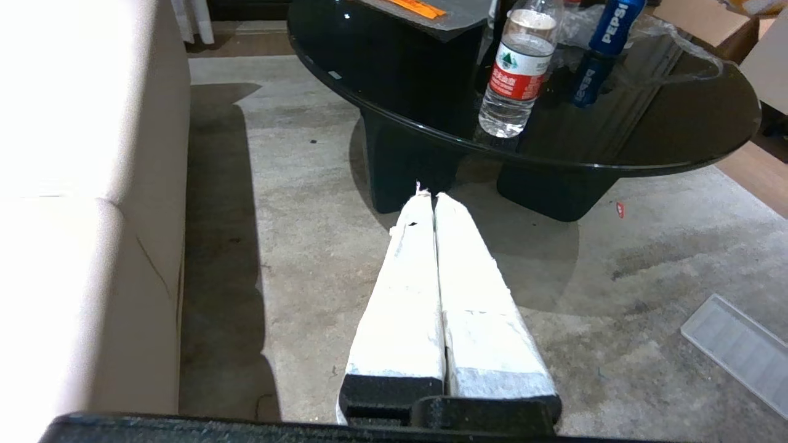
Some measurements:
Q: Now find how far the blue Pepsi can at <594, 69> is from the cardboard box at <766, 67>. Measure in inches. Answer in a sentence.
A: Taking depth into account, the cardboard box at <766, 67> and the blue Pepsi can at <594, 69> are 52.3in apart.
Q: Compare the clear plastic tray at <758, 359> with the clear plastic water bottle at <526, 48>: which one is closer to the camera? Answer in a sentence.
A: Depth-wise, of the clear plastic tray at <758, 359> and the clear plastic water bottle at <526, 48>, the nearer is the clear plastic water bottle.
